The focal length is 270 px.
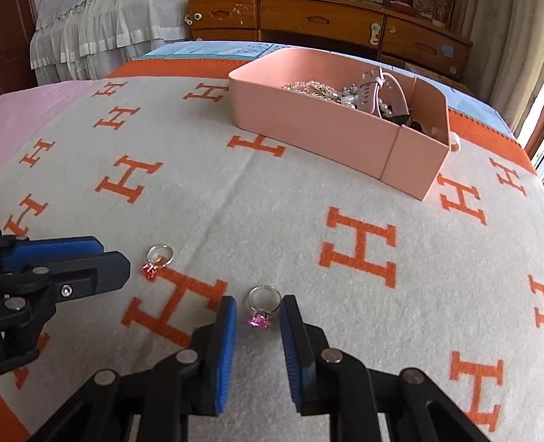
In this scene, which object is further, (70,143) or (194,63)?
(194,63)

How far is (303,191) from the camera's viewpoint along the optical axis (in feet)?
0.581

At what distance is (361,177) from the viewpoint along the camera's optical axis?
18.8 centimetres

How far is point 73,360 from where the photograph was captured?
0.329 ft

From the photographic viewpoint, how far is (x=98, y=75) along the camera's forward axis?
116.9cm

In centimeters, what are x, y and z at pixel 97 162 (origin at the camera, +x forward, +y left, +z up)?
(19.9, 15.1, 5.3)

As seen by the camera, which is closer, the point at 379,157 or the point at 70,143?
the point at 379,157

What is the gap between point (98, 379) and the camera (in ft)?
0.183

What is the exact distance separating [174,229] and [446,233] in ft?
0.585

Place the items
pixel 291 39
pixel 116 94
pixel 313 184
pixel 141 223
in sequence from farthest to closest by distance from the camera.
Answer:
pixel 291 39
pixel 116 94
pixel 313 184
pixel 141 223

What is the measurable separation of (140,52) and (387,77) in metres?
1.329

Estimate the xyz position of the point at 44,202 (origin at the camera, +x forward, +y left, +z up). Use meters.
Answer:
(0.171, 0.191, 0.019)

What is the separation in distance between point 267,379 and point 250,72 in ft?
0.766

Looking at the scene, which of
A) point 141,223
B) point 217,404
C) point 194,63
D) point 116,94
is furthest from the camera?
point 194,63

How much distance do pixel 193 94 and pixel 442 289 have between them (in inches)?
11.59

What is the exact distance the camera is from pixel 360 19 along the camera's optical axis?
0.756 metres

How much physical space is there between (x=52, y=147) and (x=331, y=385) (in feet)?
1.091

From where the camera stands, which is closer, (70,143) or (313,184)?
(313,184)

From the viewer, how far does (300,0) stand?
2.553ft

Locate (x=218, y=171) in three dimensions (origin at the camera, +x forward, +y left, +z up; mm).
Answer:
(188, 37, 35)

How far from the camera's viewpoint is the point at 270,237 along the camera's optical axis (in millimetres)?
153

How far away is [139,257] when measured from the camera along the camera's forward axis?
0.142 m

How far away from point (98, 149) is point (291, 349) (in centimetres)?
24.0
